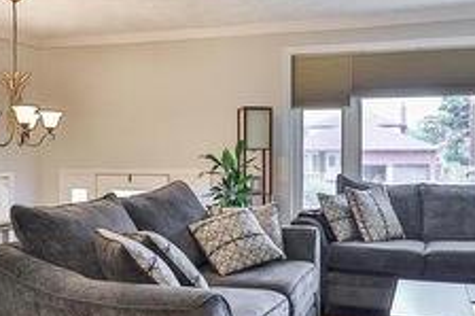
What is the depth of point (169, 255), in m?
2.322
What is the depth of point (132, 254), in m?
2.113
